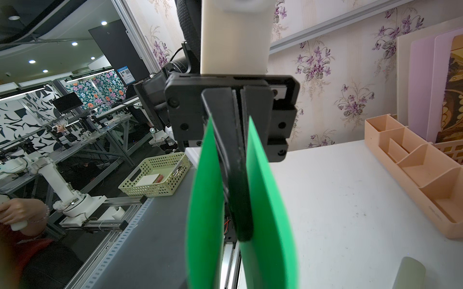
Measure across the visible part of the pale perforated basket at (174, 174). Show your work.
Real size ~ 32.4 cm
Edges: (121, 183), (186, 171)
Size in the image = sqrt((186 - 121)**2 + (183 - 171)**2) = 66 px
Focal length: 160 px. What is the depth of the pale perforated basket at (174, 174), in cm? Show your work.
Depth = focal length * real size / size in the image = 160 * 32.4 / 66 = 78.5 cm
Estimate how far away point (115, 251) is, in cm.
57.3
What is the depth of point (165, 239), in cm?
54.2
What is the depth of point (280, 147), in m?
0.14
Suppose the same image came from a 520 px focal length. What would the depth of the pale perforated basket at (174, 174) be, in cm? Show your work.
Depth = focal length * real size / size in the image = 520 * 32.4 / 66 = 255.3 cm
